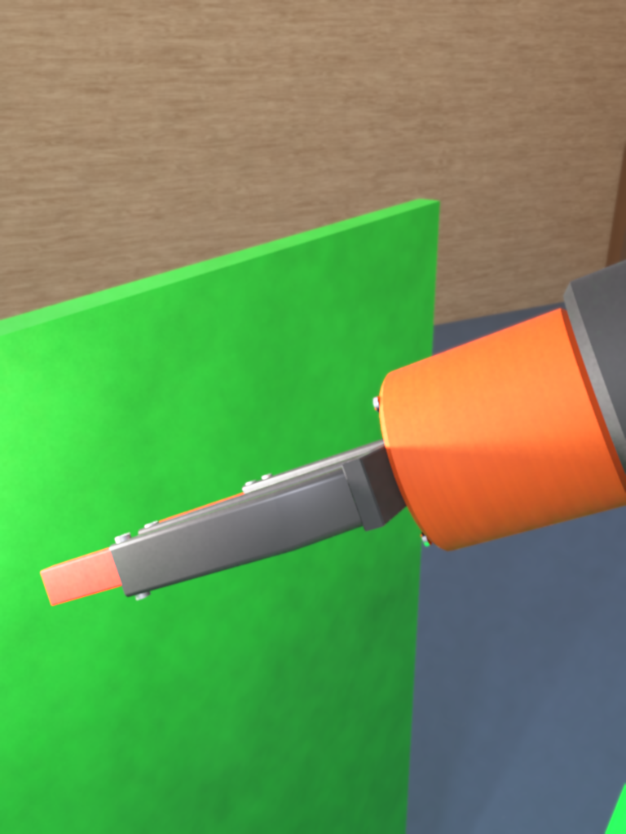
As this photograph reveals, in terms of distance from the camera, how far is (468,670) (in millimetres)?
1632

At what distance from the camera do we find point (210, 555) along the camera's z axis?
0.199m

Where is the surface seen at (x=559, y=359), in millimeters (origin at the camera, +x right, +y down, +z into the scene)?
(64, -15, 187)

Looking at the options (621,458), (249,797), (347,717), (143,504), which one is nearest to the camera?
(621,458)

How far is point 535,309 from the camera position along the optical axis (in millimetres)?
4010

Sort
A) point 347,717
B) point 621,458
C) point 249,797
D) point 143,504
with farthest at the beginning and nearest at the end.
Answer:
point 347,717
point 249,797
point 143,504
point 621,458

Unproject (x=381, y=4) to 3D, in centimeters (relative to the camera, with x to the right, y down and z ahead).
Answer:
(29.2, -175.2, 303.5)

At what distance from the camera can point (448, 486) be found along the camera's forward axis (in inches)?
7.77

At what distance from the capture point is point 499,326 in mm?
3774

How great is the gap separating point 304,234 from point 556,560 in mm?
1729

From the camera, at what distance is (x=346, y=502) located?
188 millimetres

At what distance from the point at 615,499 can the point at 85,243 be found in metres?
2.993

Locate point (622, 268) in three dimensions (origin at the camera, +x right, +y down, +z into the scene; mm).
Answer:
(82, -39, 189)

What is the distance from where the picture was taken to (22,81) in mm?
2604

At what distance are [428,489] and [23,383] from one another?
0.209 metres

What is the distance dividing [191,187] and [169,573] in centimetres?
301.2

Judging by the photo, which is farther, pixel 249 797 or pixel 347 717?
pixel 347 717

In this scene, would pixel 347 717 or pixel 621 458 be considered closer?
pixel 621 458

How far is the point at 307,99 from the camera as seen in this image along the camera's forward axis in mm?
3062

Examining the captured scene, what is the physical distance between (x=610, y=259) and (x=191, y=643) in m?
4.200

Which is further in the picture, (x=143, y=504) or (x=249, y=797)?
(x=249, y=797)

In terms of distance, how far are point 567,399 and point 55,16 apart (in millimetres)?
2954

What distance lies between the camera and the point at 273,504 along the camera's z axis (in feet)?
0.620
